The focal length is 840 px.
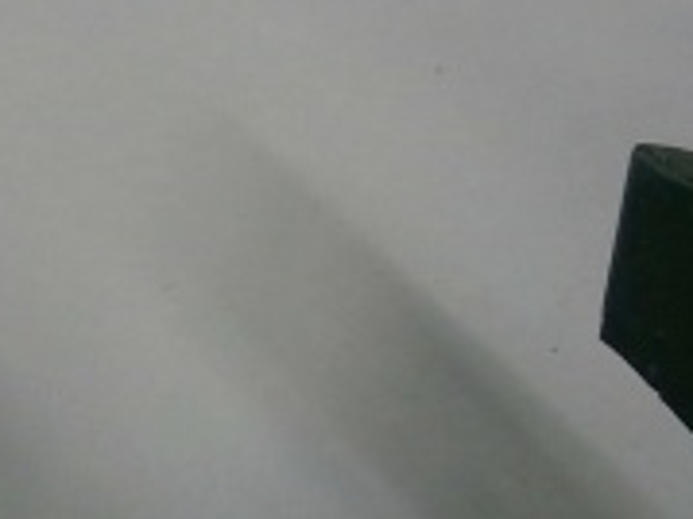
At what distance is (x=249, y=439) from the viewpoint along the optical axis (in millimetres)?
142

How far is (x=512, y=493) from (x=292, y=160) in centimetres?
7.0

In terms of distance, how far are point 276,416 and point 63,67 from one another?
8.8 centimetres

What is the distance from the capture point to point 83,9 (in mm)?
178

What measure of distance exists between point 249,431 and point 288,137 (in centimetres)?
5.7

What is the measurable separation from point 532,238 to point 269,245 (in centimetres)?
4.6

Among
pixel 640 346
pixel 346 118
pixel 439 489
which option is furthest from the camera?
pixel 346 118

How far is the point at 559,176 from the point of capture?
0.157 m

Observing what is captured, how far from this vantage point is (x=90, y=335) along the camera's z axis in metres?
0.150

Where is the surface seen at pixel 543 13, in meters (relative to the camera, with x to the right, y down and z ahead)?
(0.038, -0.049, 0.171)

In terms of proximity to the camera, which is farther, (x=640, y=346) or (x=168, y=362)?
(x=168, y=362)

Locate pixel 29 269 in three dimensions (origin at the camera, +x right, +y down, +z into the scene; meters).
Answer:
(-0.061, 0.002, 0.155)

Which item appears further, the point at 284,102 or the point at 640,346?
the point at 284,102

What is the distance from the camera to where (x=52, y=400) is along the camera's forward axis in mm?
146

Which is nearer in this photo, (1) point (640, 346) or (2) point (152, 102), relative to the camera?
(1) point (640, 346)

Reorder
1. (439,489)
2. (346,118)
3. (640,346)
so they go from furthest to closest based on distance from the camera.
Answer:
(346,118), (439,489), (640,346)

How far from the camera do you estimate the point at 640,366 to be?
0.104 metres

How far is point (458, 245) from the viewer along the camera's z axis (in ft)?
0.501

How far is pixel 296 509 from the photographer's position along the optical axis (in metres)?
0.137

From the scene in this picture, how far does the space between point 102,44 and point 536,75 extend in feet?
0.293

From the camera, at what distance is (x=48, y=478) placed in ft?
0.461

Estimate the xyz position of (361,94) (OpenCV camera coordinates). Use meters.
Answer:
(0.003, -0.032, 0.166)

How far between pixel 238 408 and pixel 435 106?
6.8cm
